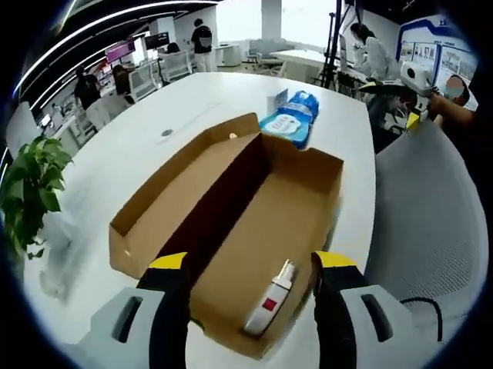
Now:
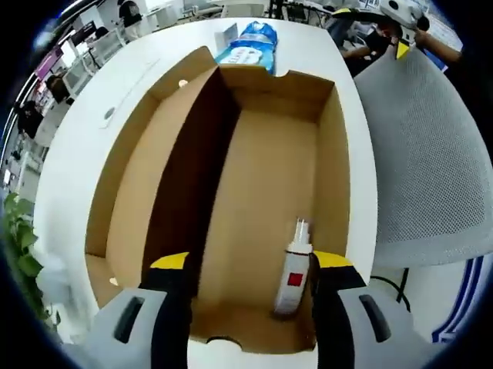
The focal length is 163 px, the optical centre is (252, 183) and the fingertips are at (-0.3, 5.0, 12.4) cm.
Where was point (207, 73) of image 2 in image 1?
[251, 136]
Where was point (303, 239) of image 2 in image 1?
[287, 276]
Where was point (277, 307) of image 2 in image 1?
[247, 324]
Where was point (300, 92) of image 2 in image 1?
[316, 166]
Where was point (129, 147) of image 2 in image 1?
[177, 170]
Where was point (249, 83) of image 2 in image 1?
[280, 151]
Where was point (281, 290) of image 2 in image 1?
[255, 310]
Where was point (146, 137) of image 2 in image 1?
[193, 168]
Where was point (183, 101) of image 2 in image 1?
[230, 152]
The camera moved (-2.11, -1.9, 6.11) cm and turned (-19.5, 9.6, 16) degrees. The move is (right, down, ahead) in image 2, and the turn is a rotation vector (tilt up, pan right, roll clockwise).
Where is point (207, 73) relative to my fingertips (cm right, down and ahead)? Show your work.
Same point in image 1: (251, 136)
Lens distortion: too large to triangulate
Depth by eye ≈ 16.8 cm
Right of the camera ≈ -5.7 cm
Down from the camera ≈ -14.0 cm
Offset = (right, down, depth) − fingertips = (-5.7, -14.0, 16.8) − (-0.3, 5.0, 12.4) = (-5.4, -19.0, 4.4) cm
If I closed now, would that point be between the fingertips? no
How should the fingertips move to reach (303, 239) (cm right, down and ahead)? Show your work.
Same point in image 1: (287, 276)
Lens distortion: too large to triangulate
Depth by eye ≈ 16.4 cm
Right of the camera ≈ 5.6 cm
Down from the camera ≈ 6.2 cm
Offset = (right, down, depth) − fingertips = (5.6, 6.2, 16.4) − (-0.3, 5.0, 12.4) = (5.9, 1.2, 4.0) cm
If I closed now, would that point be between the fingertips? no
